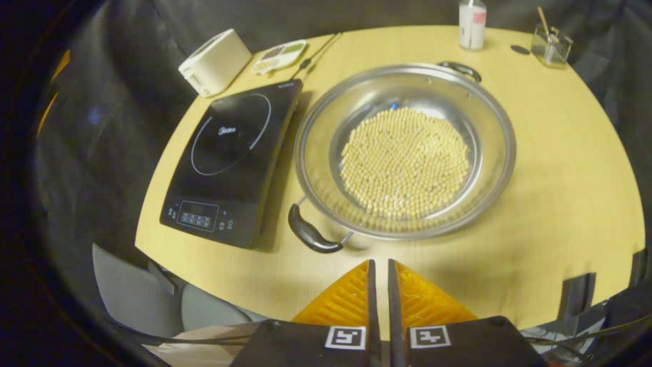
3D dist pixel column 331, row 28 to the bean-filled pot at column 405, row 151 - 54.8 cm
camera-nearest of the induction cooktop at column 231, row 158 and the bean-filled pot at column 405, row 151 - the bean-filled pot
farthest of pixel column 303, row 151 and pixel column 331, row 28 - pixel column 331, row 28
